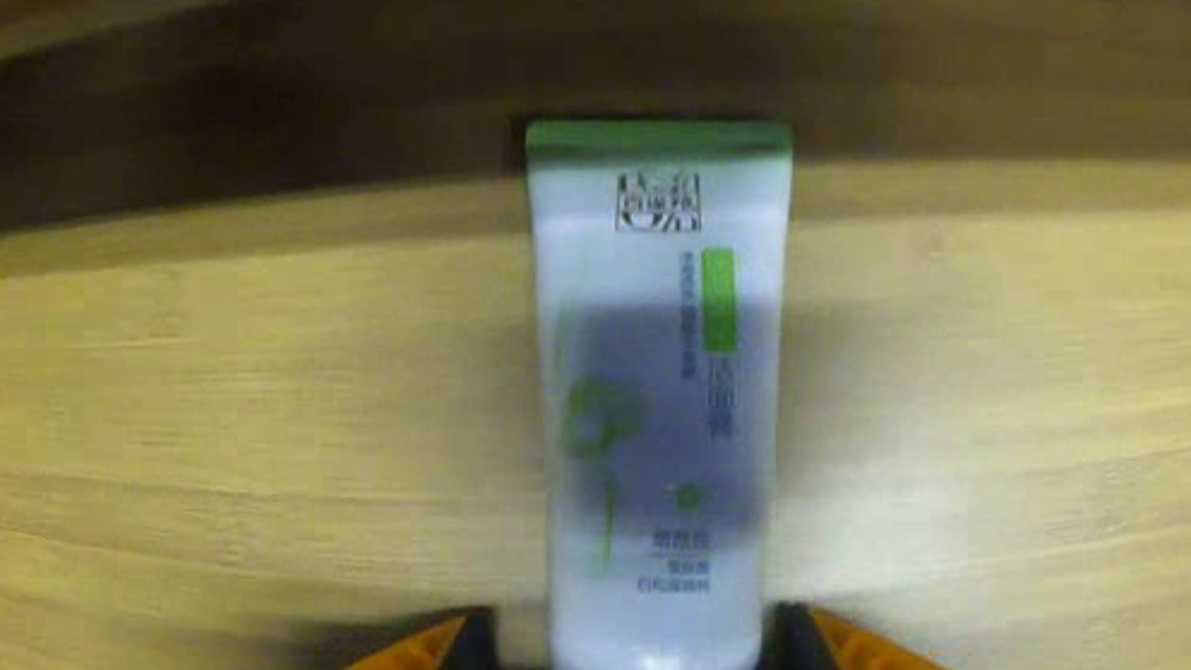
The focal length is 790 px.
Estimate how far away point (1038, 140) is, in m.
0.164
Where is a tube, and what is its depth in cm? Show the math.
Position in the image: (659, 198)
Opposite edges: (551, 462), (771, 462)
Size in pixels = 771 - 551 = 220 px
Actual size ~ 3.9 cm
Distance from the camera = focal length * actual size / size in pixels = 790 * 3.9 / 220 = 14.0 cm
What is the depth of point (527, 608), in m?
0.150
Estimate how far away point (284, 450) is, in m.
0.159
